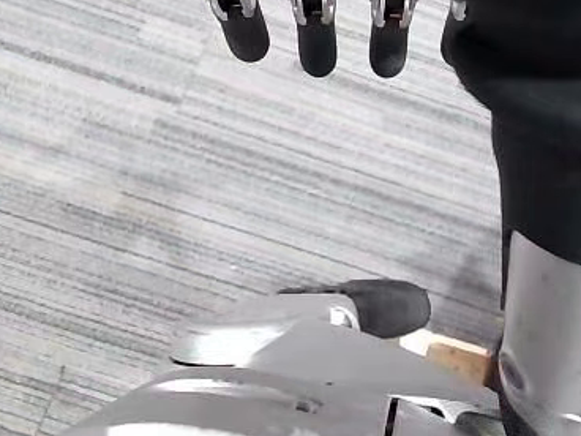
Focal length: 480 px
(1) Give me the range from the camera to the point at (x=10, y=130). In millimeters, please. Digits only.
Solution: 667
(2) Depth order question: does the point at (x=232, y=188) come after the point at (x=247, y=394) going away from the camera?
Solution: Yes.
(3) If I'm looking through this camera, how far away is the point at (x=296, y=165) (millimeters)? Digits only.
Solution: 622
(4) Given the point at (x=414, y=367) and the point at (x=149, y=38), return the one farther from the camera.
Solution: point at (x=149, y=38)
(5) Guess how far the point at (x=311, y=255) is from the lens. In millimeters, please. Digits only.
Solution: 603
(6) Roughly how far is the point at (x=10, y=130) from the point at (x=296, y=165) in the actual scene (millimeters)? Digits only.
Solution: 365
